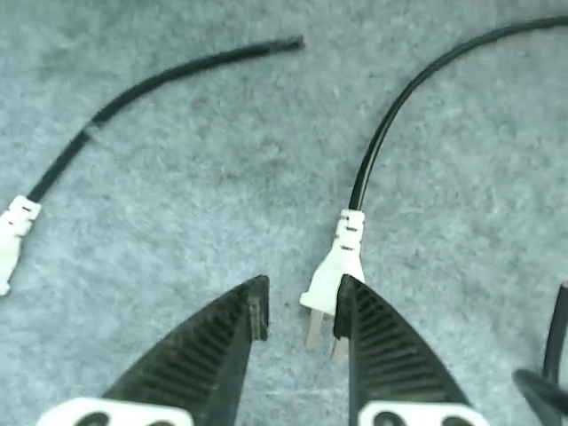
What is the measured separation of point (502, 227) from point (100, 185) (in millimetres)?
158

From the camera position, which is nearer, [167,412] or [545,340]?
[167,412]

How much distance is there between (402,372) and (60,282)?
137mm

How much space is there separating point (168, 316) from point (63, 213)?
0.059 metres

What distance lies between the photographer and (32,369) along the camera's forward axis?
0.159 metres

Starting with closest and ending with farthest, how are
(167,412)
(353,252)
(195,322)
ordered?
(167,412) → (195,322) → (353,252)

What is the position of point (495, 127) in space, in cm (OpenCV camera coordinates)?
(7.8, -3.3, 15.5)

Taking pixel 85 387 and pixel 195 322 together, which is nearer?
pixel 195 322

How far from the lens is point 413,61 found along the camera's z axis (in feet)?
0.515

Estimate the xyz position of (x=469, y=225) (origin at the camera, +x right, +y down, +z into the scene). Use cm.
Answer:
(6.8, 0.5, 15.5)

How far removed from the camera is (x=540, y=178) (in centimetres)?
15.4

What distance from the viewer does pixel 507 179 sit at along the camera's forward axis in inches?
6.08

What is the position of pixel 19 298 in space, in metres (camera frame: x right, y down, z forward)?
(-0.110, 0.034, 0.160)

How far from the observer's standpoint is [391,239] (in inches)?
6.12

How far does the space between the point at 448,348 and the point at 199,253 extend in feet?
0.338

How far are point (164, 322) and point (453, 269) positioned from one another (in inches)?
4.48

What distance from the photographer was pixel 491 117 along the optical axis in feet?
0.510

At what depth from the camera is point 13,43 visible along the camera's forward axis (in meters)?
0.163

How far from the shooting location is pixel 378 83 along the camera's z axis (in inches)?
6.19

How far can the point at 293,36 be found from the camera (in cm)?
15.8

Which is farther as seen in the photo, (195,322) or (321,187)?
(321,187)

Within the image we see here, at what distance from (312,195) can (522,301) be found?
0.089m

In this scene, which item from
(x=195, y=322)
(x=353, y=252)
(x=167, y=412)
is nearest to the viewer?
(x=167, y=412)
